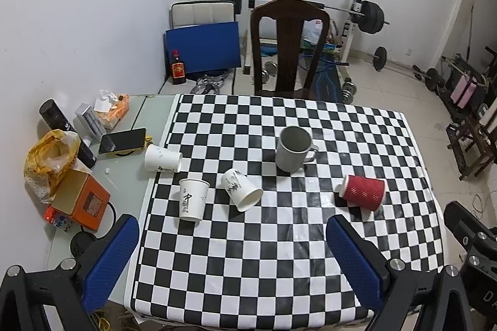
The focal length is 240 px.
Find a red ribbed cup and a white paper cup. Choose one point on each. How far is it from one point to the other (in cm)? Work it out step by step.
Red ribbed cup: pixel (363, 191), depth ~ 60.0 cm
White paper cup: pixel (193, 199), depth ~ 65.1 cm
Difference across the image ~ 49.0 cm
Depth difference = 65.1 - 60.0 = 5.1 cm
Straight-line distance = sqrt(difference across the image**2 + depth difference**2) = sqrt(49.0**2 + 5.1**2) = 49.3 cm
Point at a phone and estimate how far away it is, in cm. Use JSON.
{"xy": [122, 141], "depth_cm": 79.6}
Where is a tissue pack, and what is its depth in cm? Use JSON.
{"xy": [113, 107], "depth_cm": 82.3}
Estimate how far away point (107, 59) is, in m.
0.811
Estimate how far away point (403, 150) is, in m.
0.754
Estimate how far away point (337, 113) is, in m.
0.874
